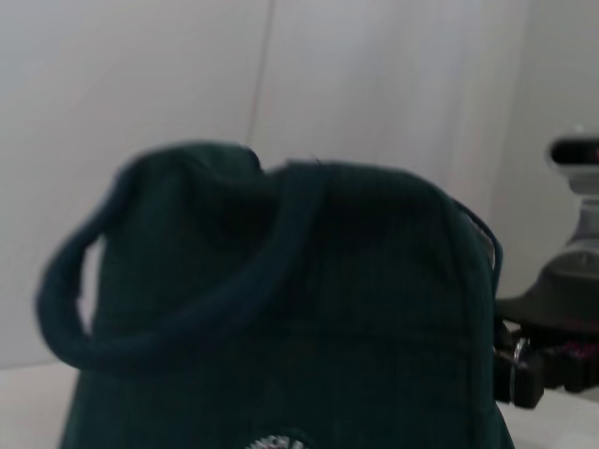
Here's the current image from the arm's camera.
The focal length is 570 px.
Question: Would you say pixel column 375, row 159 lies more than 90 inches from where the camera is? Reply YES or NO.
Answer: NO

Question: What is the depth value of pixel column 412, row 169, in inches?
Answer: 44.4 inches

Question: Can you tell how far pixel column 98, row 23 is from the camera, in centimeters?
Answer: 52.1 centimeters

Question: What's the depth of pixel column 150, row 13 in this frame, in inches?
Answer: 22.2 inches

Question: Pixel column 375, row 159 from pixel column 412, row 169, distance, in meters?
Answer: 0.164 meters

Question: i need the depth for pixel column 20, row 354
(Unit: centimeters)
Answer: 50.5 centimeters

